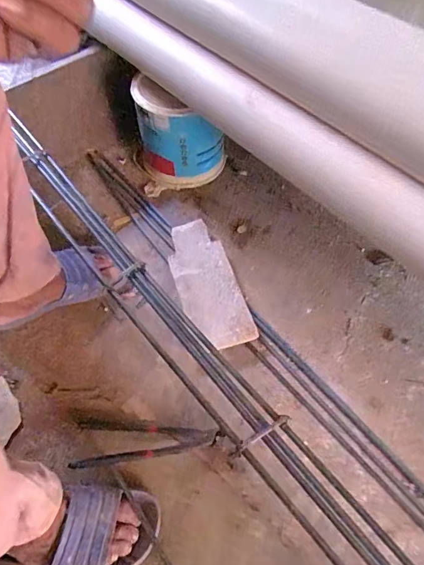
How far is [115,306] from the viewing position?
2.429ft

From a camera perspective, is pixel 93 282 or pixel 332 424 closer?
pixel 332 424

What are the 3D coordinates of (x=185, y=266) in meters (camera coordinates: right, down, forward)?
(-0.050, -0.029, 0.755)

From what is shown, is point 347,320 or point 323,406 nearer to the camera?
point 323,406

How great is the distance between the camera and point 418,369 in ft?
2.248

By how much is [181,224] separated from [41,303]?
0.987ft

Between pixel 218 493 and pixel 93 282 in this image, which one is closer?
pixel 218 493

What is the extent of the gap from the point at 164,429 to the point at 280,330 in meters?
0.258

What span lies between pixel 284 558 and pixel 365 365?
12.53 inches

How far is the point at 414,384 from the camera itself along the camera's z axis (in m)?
0.671

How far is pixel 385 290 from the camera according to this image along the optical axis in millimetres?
767

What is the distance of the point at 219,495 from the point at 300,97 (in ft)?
1.887

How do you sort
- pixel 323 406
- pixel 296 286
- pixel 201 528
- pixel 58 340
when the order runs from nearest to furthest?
pixel 201 528 < pixel 323 406 < pixel 58 340 < pixel 296 286

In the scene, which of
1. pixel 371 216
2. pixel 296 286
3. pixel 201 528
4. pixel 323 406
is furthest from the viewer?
pixel 296 286

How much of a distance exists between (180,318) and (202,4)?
47.6 cm

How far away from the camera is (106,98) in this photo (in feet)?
2.974

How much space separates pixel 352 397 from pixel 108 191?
0.657 metres

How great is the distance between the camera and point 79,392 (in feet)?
2.189

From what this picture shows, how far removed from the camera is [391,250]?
0.526m

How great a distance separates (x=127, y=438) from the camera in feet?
2.024

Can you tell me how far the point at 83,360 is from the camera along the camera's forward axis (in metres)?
0.698

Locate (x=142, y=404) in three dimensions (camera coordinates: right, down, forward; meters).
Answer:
(-0.113, 0.199, 0.658)

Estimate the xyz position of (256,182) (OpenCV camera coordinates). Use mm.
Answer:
(102, -227, 924)
